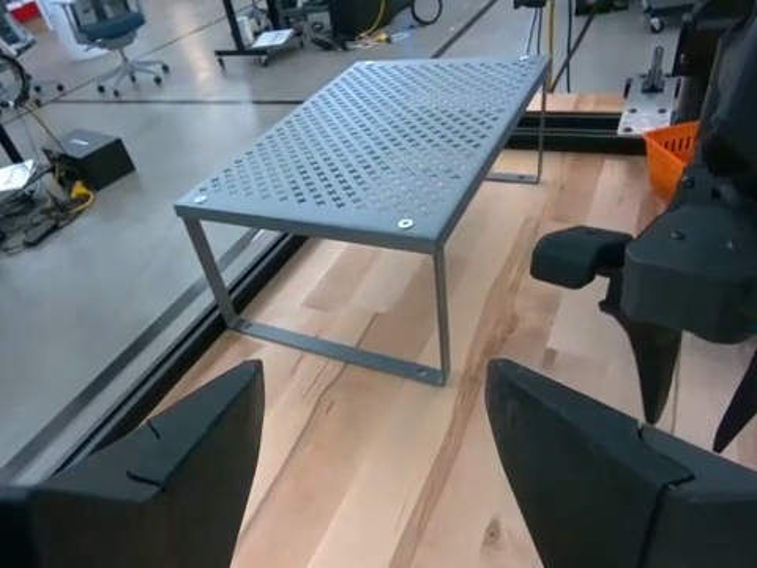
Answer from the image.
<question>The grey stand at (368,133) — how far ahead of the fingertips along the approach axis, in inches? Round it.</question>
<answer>14</answer>
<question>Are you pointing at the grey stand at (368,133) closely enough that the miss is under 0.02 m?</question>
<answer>No.</answer>
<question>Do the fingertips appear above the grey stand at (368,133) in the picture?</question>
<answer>No.</answer>
